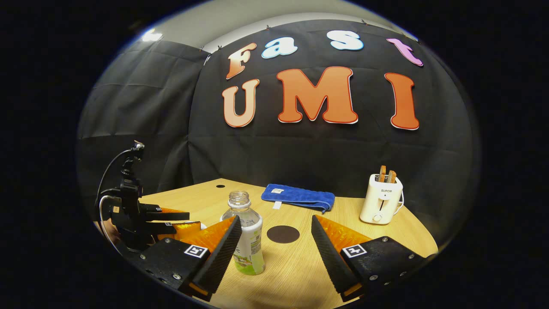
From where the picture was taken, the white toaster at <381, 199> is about 31.0 centimetres away.
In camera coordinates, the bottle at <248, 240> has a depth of 15.6 centimetres.
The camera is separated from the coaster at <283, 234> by 33.5 centimetres.
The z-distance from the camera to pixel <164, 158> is 79.8 centimetres.
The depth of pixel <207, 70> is 86.0 centimetres.
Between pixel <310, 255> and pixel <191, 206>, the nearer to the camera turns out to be pixel <310, 255>.
